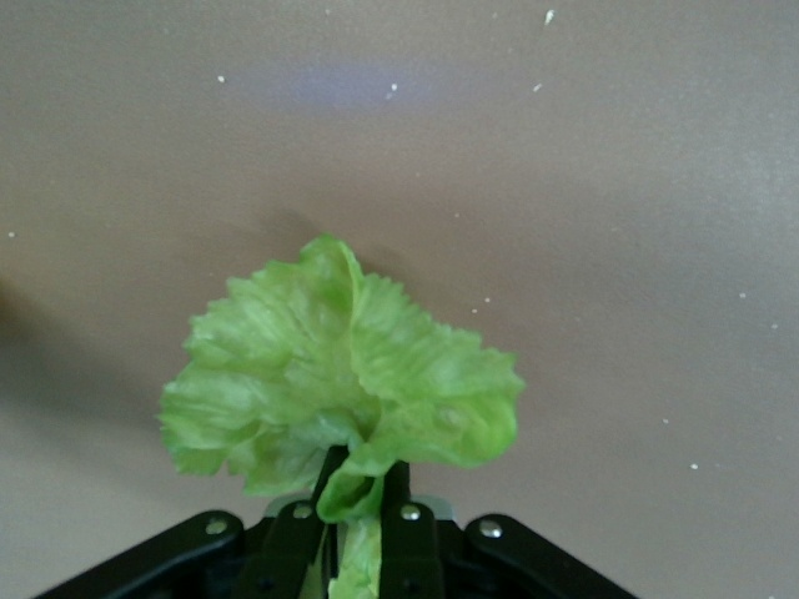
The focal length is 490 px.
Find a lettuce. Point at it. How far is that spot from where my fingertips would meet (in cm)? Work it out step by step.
Where the fingertips would meet: at (371, 477), depth: about 16.4 cm
Lettuce: at (337, 381), depth: about 14.1 cm
Forward = object depth - fingertip depth = 14.1 - 16.4 = -2.3 cm
Right of the fingertips: about -0.8 cm
Down from the fingertips: about -3.7 cm
Straight-line distance = sqrt(forward^2 + right^2 + down^2) = sqrt((-2.3)^2 + (-0.8)^2 + (-3.7)^2) = 4.4 cm
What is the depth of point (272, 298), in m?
0.137
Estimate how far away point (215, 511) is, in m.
0.115
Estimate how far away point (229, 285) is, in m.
0.138
